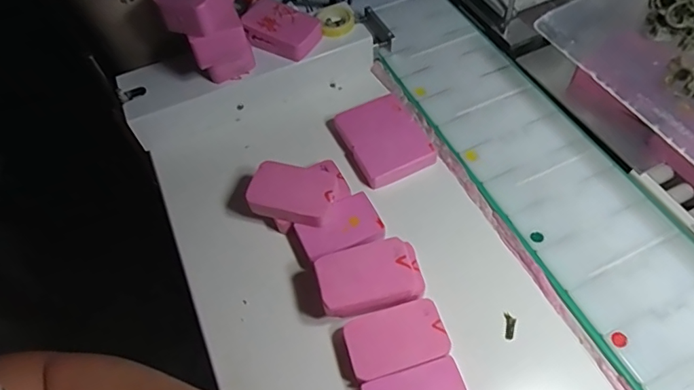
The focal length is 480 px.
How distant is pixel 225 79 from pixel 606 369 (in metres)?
0.407

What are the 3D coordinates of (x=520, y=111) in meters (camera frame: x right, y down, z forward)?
(0.170, -0.082, 0.467)

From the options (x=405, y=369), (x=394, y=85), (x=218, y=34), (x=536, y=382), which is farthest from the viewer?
(x=536, y=382)

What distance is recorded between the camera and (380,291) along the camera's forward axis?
347 mm

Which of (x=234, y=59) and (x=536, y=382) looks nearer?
(x=234, y=59)

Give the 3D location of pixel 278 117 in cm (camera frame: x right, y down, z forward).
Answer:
(-7.3, -8.3, 51.0)

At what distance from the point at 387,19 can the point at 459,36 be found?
8.6 centimetres

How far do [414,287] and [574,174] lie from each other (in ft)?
0.610

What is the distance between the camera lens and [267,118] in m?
0.507

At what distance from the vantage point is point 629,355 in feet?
1.105

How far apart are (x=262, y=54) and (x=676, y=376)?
44.3cm

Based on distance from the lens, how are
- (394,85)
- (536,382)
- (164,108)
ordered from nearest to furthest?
(164,108) → (394,85) → (536,382)

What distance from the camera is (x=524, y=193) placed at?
417 millimetres

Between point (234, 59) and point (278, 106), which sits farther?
point (278, 106)

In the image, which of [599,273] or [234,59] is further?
[234,59]

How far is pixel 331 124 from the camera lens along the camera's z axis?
0.484 meters

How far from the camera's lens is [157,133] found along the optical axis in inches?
18.58

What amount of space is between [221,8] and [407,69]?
0.204 meters

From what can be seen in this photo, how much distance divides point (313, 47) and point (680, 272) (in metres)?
0.374

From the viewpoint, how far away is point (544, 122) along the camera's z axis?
0.459m

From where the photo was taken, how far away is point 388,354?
33.9 cm

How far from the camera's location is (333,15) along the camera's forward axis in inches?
20.01

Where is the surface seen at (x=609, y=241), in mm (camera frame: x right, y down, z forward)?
(212, 38, 387)
